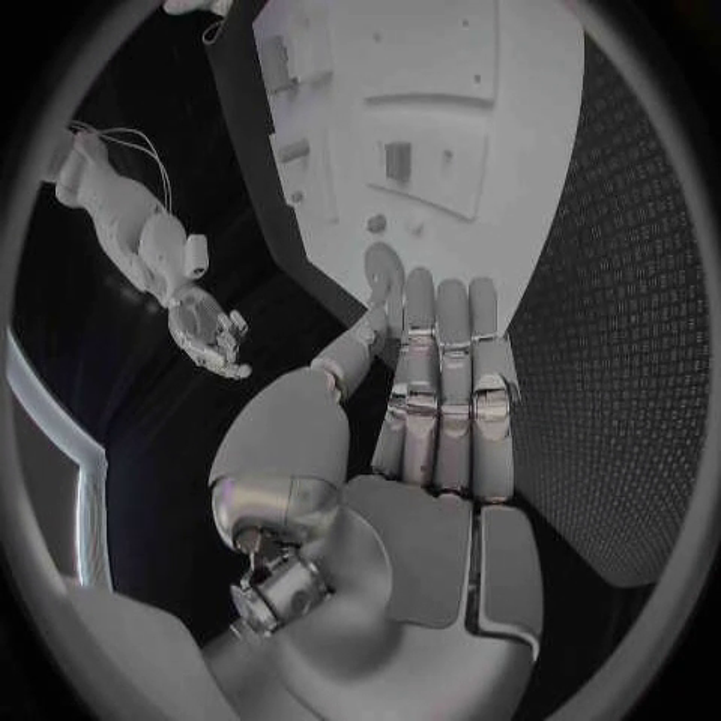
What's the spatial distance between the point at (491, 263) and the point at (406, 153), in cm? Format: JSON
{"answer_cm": 9.2}
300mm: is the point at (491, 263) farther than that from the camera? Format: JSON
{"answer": false}
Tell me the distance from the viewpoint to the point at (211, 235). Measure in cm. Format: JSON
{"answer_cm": 83.8}
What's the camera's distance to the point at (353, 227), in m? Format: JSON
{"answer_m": 0.237}
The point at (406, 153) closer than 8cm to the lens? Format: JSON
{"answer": false}
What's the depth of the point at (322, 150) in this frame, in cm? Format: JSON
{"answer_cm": 17.9}
